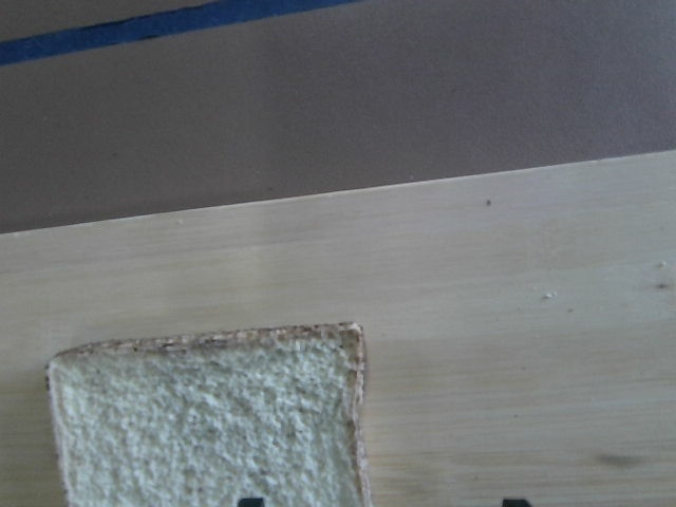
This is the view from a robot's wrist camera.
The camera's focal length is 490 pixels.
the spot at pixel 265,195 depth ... 187 millimetres
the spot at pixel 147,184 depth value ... 193 millimetres
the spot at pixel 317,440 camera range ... 165 millimetres
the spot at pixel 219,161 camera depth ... 190 millimetres
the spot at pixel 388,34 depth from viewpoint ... 183 millimetres
